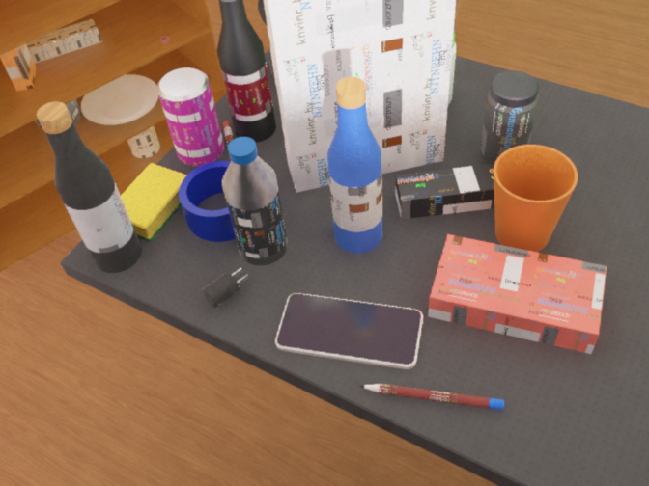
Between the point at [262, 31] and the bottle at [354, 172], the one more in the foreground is the bottle at [354, 172].
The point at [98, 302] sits 1.759 m from the camera.
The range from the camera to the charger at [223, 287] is 0.837 m.
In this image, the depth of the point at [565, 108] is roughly 1.027 m.
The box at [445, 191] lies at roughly 0.892 m from the camera.
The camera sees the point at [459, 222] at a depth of 0.906 m.
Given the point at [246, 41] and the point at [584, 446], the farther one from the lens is the point at [246, 41].
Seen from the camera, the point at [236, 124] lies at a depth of 1.014 m.
